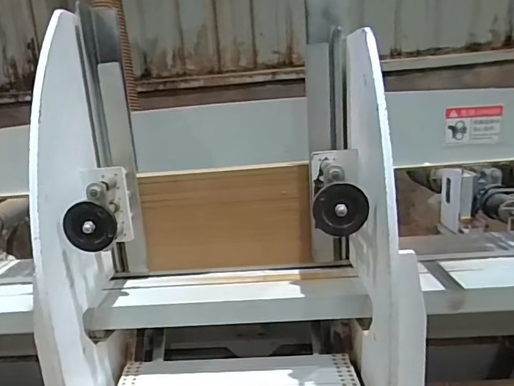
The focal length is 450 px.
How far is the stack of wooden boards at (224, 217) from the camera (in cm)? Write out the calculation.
Edges: (144, 226), (310, 214)
Actual size ~ 32.6 cm
Apparent size = sqrt((310 - 144)**2 + (226 - 214)**2) = 166 px
Distance from the camera = focal length * actual size / apparent size = 450 * 32.6 / 166 = 88.4 cm
